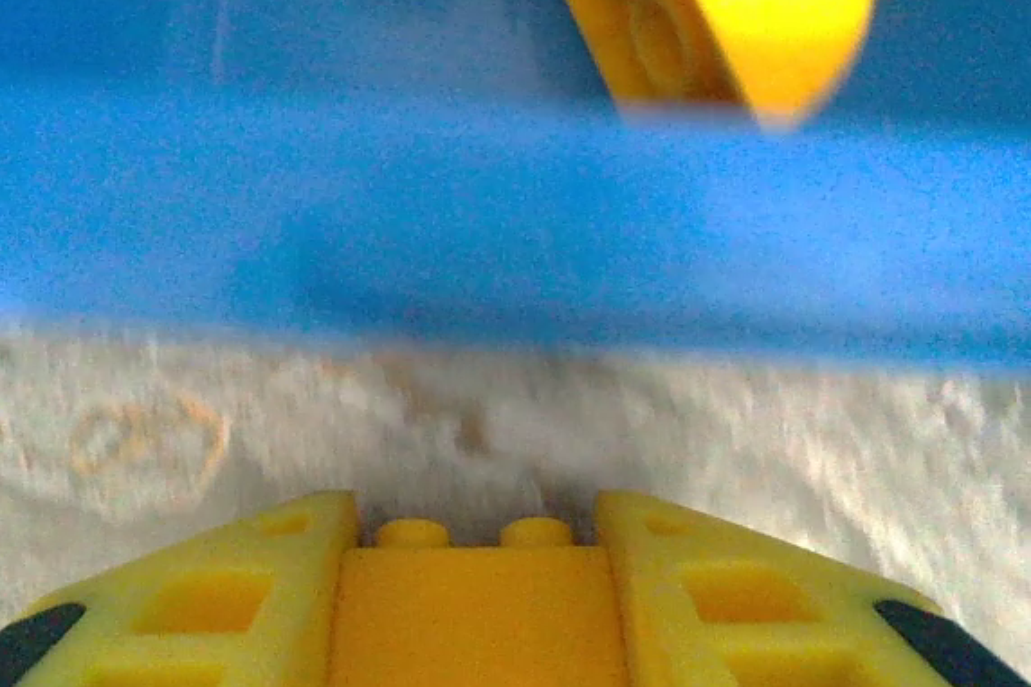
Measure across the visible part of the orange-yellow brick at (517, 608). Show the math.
True size ≈ 2.9 cm
Edge pixels: (336, 608), (619, 608)
Size in the image = 619 - 336 = 283 px
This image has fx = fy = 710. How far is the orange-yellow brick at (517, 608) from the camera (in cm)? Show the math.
Distance from the camera = focal length * true size / size in the image = 710 * 2.9 / 283 = 7.3 cm
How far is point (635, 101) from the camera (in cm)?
8.7
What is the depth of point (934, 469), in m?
0.10
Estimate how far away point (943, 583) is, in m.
0.10
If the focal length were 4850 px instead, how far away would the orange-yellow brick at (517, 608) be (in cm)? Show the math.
Distance from the camera = focal length * true size / size in the image = 4850 * 2.9 / 283 = 49.7 cm
